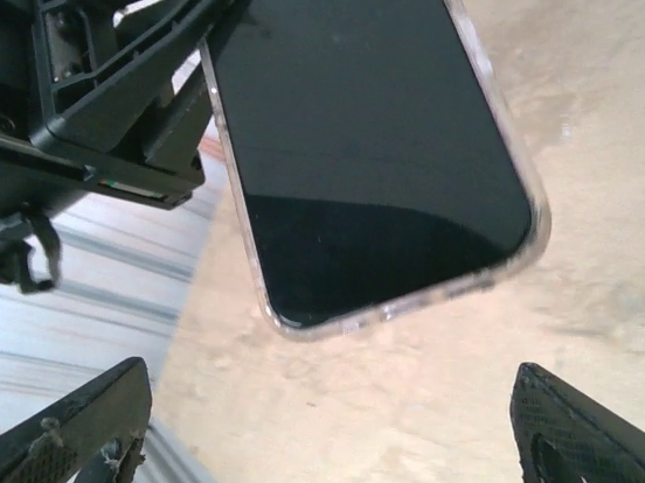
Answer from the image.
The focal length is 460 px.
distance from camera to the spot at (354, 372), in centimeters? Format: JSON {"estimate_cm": 37.0}
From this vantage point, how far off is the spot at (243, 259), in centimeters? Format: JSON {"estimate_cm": 60.2}
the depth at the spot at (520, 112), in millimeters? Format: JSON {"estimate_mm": 325}
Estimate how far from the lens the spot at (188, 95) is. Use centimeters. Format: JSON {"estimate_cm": 16.1}
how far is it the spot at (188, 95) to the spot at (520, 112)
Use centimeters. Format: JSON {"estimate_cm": 25.4}
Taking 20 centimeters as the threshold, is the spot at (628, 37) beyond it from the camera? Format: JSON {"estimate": true}
